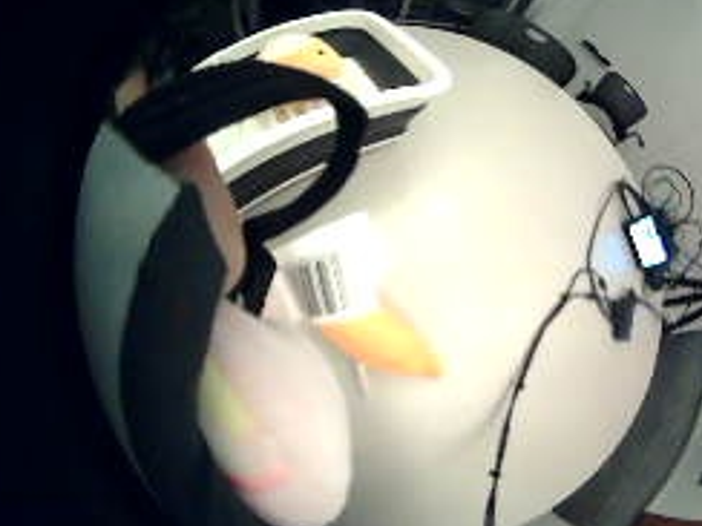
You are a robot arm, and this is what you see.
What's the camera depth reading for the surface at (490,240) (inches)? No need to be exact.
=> 11 inches
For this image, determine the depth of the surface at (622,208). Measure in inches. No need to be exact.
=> 11 inches
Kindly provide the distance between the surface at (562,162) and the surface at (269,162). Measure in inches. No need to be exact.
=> 21 inches
